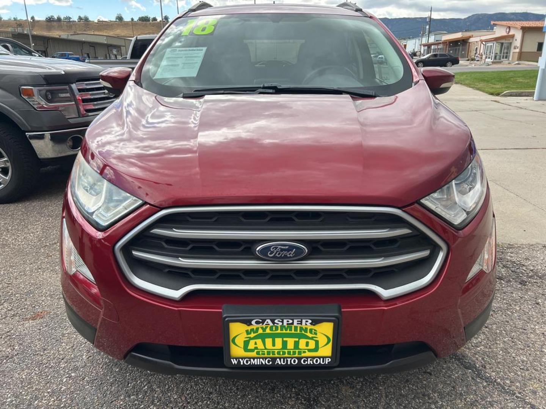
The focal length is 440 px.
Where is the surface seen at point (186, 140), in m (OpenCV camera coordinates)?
(-0.33, -0.24, 1.65)

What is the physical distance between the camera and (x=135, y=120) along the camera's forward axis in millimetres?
1887

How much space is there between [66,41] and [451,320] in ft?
217

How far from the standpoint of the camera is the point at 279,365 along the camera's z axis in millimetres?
1470

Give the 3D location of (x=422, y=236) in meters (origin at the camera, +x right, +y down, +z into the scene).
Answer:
(0.49, 0.11, 1.44)

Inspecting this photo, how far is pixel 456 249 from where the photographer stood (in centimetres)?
144

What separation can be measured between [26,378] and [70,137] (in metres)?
2.62

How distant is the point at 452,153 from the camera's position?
159cm

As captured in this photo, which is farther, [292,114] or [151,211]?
[292,114]

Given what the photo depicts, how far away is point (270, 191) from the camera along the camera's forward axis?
1.38 meters

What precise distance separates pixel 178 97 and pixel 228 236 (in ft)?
3.43

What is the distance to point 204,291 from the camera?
144cm

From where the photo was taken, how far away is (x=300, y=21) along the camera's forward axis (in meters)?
2.81

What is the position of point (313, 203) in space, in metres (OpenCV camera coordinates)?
(0.13, 0.00, 1.37)

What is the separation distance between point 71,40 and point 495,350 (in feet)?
213

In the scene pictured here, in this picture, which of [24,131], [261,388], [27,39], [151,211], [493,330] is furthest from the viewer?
[27,39]

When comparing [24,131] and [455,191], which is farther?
[24,131]

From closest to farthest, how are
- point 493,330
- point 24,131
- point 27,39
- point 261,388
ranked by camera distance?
point 261,388 < point 493,330 < point 24,131 < point 27,39

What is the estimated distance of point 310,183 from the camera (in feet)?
4.60

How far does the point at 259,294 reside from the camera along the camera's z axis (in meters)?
1.44

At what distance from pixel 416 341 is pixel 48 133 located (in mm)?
3635

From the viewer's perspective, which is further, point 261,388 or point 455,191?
point 261,388

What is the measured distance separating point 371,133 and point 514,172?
13.4 feet
